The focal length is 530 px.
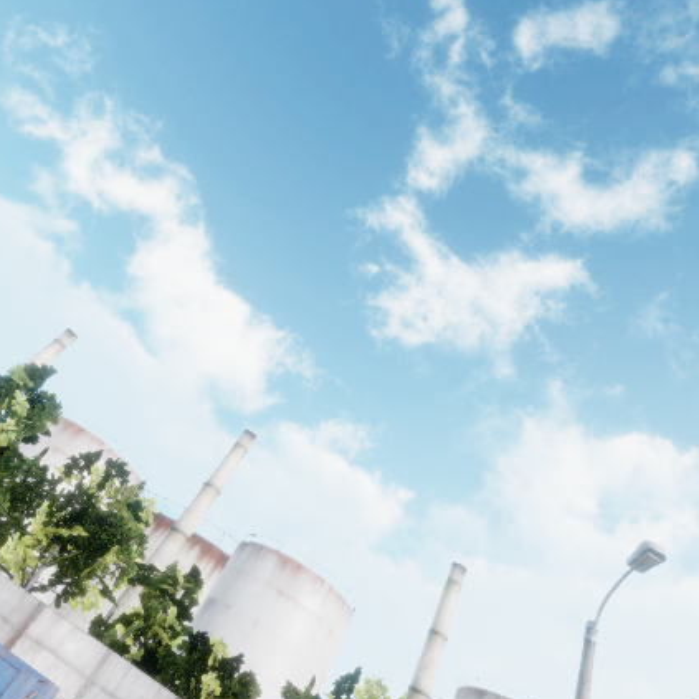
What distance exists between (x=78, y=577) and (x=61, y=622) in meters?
3.99

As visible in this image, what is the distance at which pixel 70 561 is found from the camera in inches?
949

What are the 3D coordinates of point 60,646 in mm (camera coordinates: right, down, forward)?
(-9852, 9911, 19585)

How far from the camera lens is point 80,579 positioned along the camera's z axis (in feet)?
77.6

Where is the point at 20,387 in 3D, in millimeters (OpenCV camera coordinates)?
(-16677, 1679, 27474)

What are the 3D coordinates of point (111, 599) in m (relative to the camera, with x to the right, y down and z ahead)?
(-10.06, 10.29, 24.03)

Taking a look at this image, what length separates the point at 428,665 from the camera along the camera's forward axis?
1983 inches

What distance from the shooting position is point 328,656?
5081cm

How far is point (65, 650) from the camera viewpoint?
19564 millimetres

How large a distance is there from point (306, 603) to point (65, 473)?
1181 inches

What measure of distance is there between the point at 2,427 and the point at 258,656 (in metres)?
31.4

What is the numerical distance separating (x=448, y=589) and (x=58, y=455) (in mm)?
39477

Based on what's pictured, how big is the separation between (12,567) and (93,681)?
6.55 metres

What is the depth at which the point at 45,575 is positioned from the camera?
4975 cm

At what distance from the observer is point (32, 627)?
776 inches

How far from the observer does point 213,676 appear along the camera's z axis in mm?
22412

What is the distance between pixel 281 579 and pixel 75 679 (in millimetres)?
32432

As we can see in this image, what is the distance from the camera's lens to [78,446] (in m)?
52.9
